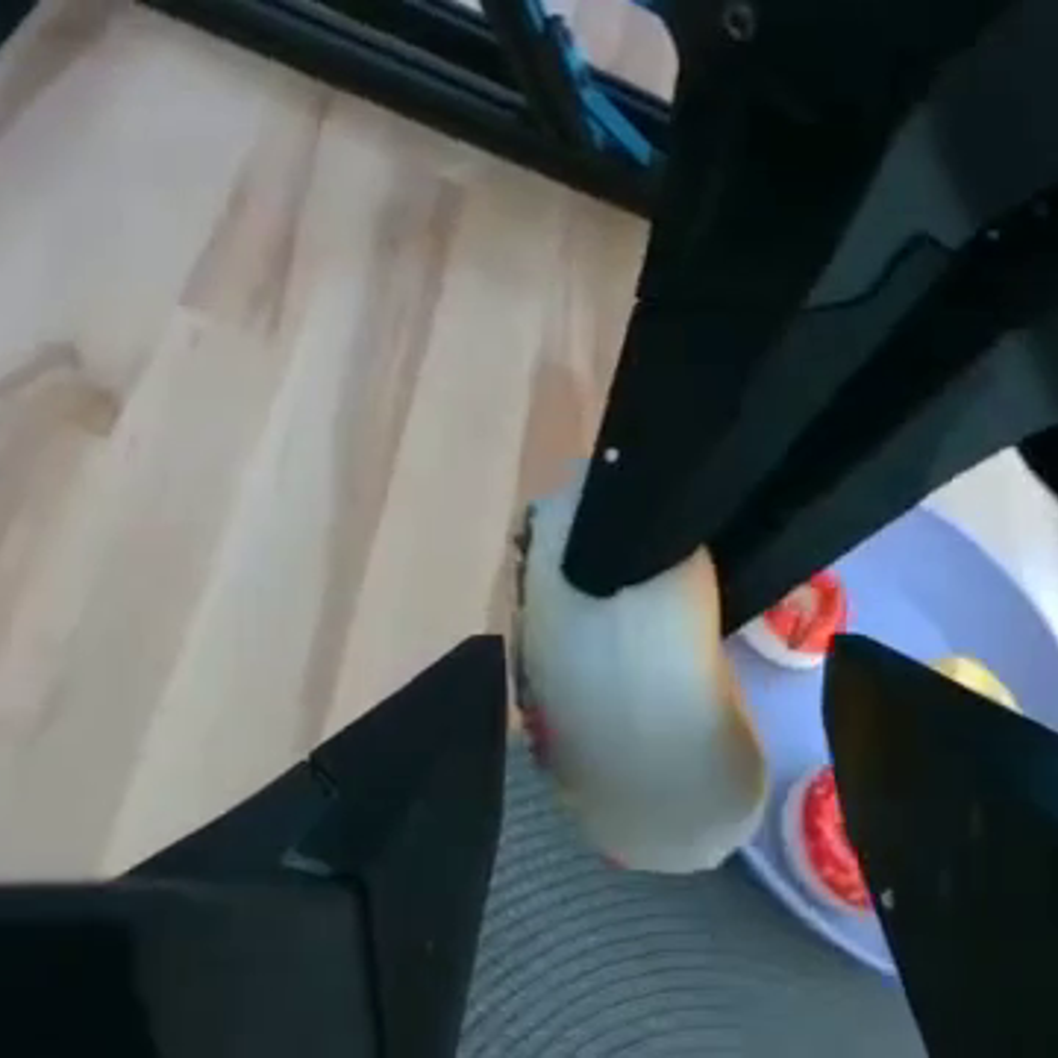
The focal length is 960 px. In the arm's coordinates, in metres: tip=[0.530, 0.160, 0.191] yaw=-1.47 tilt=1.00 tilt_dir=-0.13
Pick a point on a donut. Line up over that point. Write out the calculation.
Donut: pixel (642, 733)
Where the gripper would land: (689, 690)
Error right in the image ≈ -0.006 m
Error up in the image ≈ -0.005 m
Image right, in the arm's axes = (cos(yaw), sin(yaw)) = (cos(-1.47), sin(-1.47)) = (0.101, -0.995)
Image up, in the arm's axes = (-sin(yaw), cos(yaw)) = (0.995, 0.101)
Move = error right × image right + error up × image up = -0.006 × (0.101, -0.995) + (-0.005) × (0.995, 0.101) = (-0.006, 0.005) m
New position = tip + move = (0.530, 0.160) + (-0.006, 0.005) = (0.524, 0.165) m
Length of the move = √((-0.006)² + 0.005²) = 0.008 m
Lined up before moving (within 0.02 m)? 0.008 < 0.02, so yes
